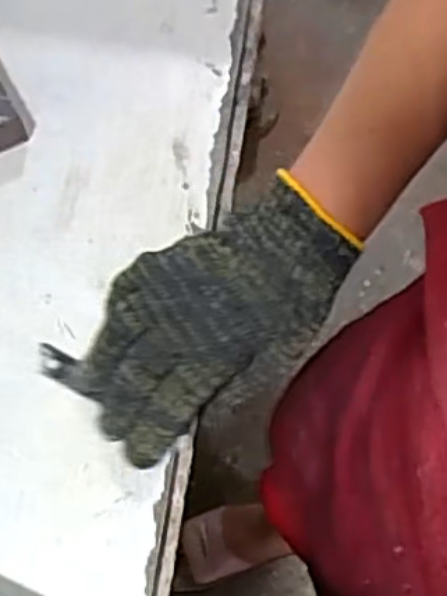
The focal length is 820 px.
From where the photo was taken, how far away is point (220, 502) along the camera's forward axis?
1.238 meters

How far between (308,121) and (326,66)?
11.5 cm

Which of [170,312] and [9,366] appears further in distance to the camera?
[9,366]

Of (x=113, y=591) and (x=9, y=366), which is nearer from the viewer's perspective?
(x=113, y=591)

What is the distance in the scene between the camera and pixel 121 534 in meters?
0.428

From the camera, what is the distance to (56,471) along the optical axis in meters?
0.442

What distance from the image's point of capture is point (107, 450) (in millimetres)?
444

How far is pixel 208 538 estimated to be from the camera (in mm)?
1195

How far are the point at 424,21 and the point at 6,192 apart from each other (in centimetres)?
26.4

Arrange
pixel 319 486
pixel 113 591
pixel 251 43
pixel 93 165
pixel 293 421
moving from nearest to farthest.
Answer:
pixel 113 591
pixel 93 165
pixel 251 43
pixel 319 486
pixel 293 421

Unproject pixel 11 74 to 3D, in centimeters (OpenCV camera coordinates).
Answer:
(-13.6, -14.3, 54.4)

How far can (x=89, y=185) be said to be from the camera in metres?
0.512

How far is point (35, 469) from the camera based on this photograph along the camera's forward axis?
44.3 centimetres

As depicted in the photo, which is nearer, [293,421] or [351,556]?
[351,556]

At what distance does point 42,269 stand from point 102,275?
1.42 inches

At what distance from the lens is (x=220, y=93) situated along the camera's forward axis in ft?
1.762

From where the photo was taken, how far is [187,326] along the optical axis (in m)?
0.415

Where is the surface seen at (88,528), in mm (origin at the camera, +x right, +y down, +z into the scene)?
(-72, 122, 429)

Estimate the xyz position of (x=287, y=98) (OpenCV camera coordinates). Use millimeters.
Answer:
(119, -369, 1562)

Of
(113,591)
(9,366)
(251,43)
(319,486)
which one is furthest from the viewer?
(319,486)

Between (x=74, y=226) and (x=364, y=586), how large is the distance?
0.999 ft

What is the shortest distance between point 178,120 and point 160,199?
0.178 ft

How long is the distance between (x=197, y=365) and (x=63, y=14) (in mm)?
282
